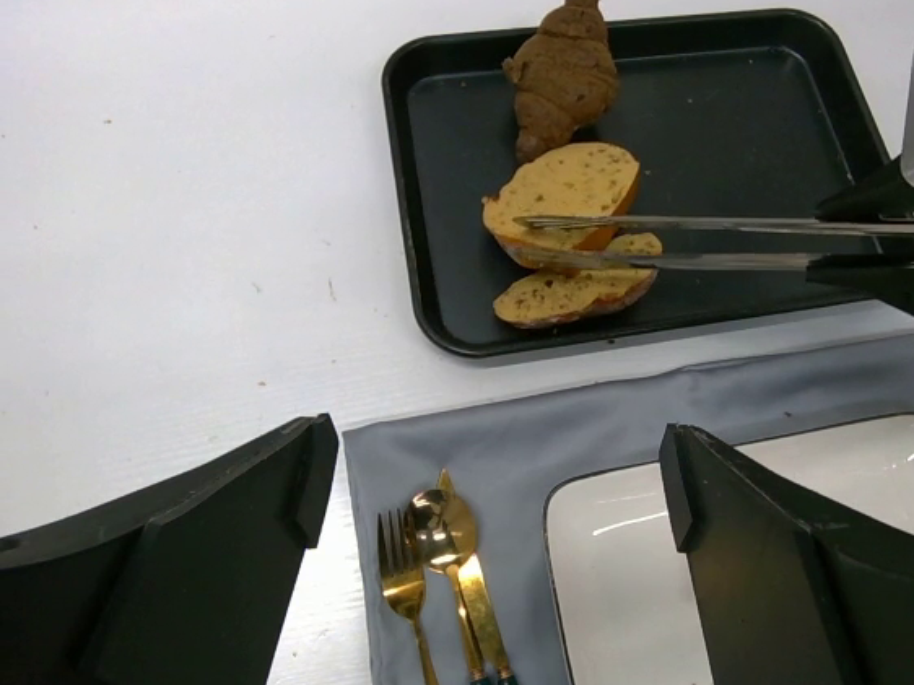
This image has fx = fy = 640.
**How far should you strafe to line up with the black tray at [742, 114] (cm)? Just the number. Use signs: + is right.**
16.8

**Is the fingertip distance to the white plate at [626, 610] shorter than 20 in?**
yes

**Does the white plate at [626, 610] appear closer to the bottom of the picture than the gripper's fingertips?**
yes

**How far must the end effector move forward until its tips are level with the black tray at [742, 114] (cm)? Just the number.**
36.5

